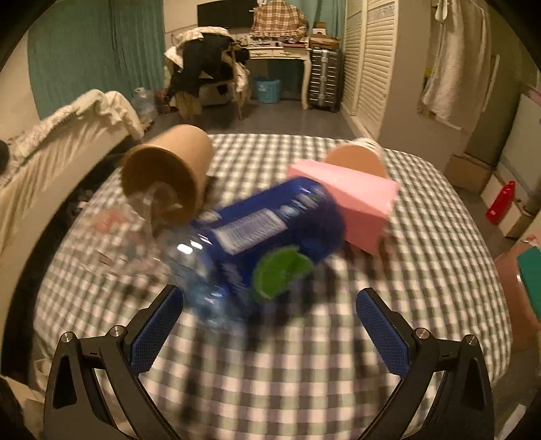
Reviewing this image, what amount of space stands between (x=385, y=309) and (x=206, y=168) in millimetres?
191

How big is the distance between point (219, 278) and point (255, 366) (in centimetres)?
7.0

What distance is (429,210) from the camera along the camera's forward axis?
0.217 metres

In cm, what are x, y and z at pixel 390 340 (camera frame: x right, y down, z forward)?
(4.9, 4.7, 6.7)

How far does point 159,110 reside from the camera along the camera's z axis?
207.2 centimetres

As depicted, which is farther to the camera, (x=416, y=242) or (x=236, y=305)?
(x=416, y=242)

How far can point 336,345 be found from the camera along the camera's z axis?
12.4 centimetres

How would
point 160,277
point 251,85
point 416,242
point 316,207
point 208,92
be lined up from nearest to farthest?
point 316,207, point 160,277, point 416,242, point 208,92, point 251,85

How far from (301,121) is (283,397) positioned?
1.942 metres

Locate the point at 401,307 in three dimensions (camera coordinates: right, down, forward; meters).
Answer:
(0.108, 0.067, 0.139)

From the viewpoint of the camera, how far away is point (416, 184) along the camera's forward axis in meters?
0.252

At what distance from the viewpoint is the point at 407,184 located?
0.820ft

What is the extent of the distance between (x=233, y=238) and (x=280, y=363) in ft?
0.291

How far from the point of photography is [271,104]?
204.6cm

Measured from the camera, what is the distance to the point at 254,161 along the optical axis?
273 mm

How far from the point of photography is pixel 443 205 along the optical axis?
0.740ft

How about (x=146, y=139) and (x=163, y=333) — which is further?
(x=146, y=139)
